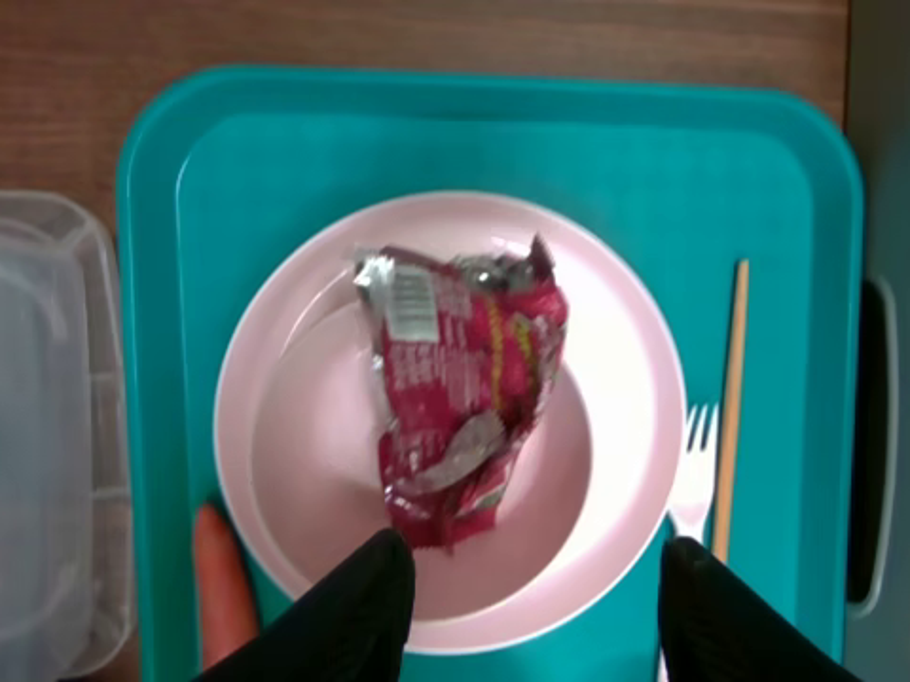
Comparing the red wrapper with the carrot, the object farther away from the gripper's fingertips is the carrot.
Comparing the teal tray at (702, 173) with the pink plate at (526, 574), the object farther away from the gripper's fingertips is the teal tray.
